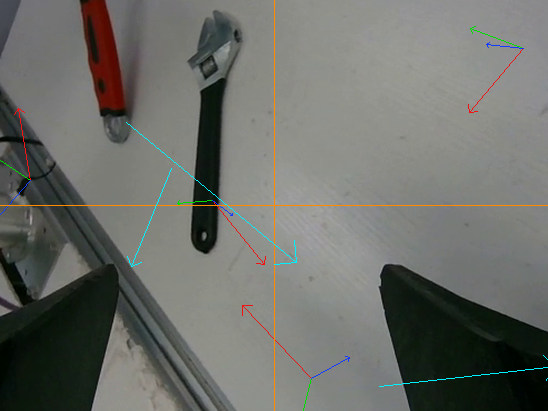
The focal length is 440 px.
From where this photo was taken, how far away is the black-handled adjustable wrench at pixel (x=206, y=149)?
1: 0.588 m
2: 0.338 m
2
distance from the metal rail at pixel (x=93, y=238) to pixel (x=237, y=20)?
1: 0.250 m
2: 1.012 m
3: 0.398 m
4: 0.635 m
1
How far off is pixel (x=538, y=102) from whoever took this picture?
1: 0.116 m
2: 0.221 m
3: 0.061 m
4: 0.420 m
2
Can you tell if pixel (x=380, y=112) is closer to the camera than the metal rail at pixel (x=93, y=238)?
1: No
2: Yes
2
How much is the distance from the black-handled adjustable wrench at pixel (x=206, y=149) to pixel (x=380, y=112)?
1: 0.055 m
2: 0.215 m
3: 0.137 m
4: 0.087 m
3
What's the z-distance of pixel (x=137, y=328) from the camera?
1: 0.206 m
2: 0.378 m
2
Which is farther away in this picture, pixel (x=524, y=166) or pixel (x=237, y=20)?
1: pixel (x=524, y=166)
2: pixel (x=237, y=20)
2
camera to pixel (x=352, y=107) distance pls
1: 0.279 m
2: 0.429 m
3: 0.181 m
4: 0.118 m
1
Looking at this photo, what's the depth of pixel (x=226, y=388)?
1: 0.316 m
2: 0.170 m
1
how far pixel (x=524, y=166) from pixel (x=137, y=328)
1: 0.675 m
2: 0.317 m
2
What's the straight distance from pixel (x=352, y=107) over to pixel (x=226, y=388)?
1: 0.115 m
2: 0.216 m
2
